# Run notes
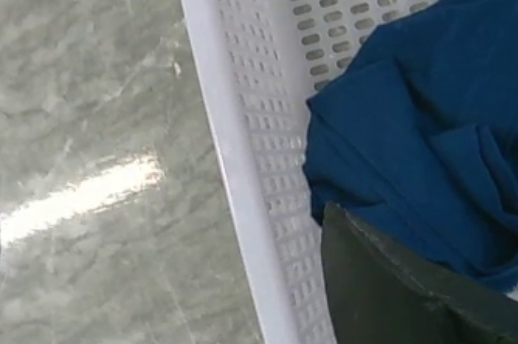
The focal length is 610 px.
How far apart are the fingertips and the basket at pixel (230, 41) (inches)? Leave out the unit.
6.1
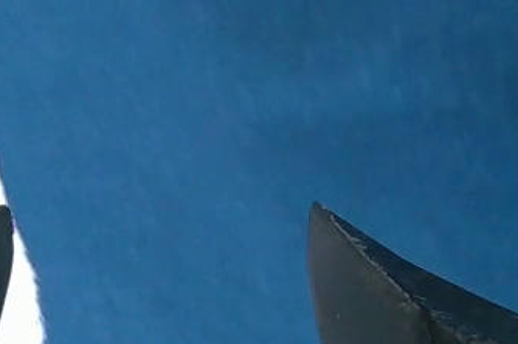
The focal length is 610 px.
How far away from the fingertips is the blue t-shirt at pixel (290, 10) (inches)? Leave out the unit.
4.1
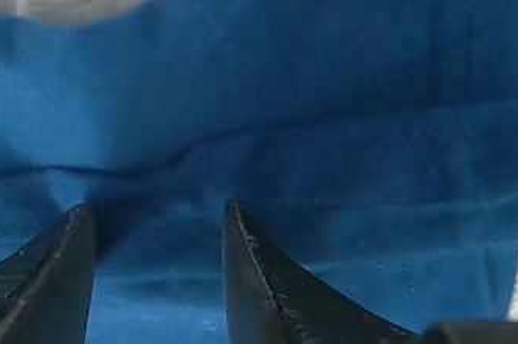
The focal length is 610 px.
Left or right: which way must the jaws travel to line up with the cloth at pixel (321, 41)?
right
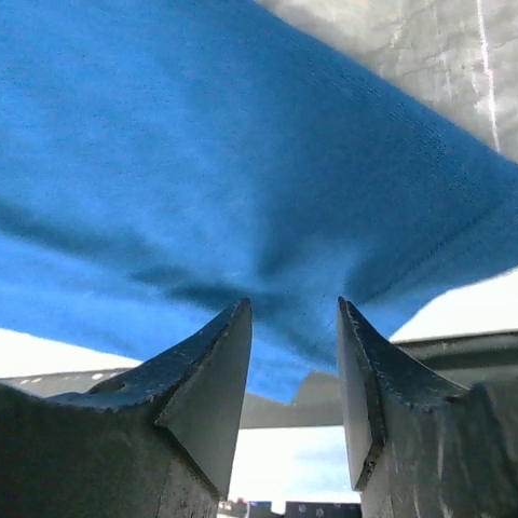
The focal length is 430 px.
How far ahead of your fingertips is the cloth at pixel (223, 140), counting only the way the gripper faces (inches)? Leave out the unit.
0.4
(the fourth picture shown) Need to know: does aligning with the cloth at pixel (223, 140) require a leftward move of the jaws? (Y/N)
Y
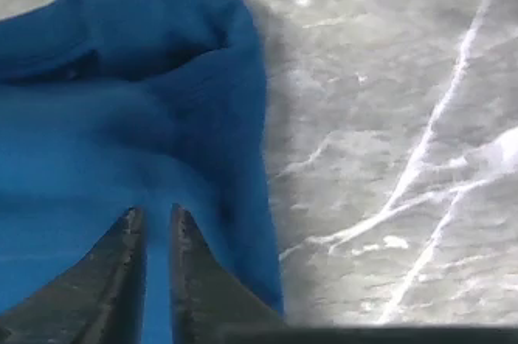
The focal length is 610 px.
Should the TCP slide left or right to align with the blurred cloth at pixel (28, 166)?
left
